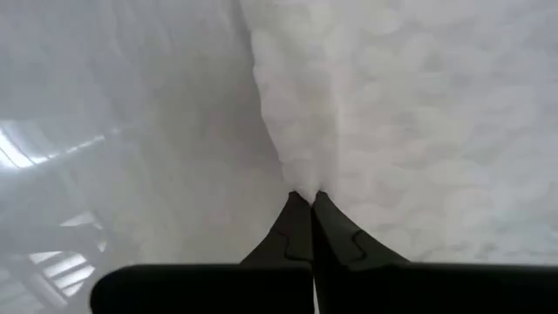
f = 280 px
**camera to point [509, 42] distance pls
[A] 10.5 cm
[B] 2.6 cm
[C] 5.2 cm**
[A]

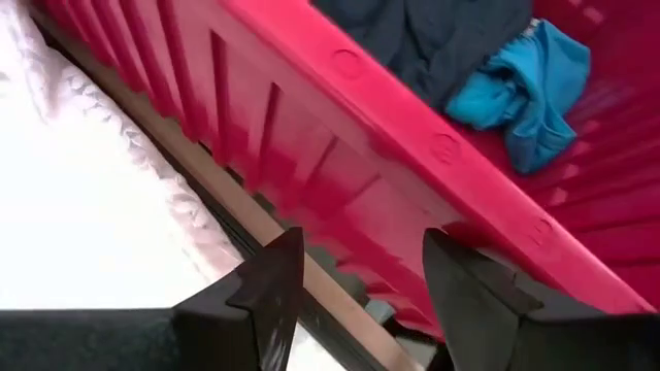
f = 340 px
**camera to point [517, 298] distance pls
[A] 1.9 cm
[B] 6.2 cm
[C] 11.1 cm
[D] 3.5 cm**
[B]

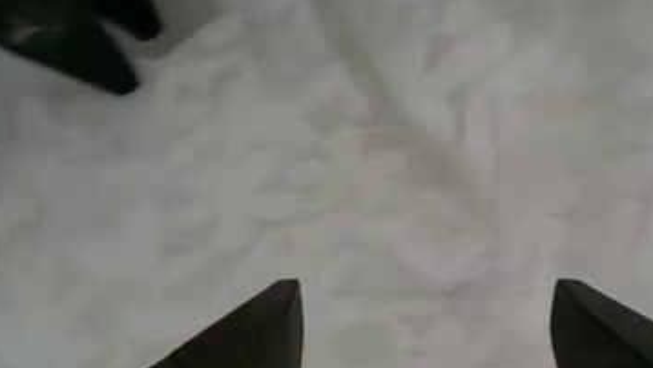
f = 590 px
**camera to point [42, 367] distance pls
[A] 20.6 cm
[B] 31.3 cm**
[A]

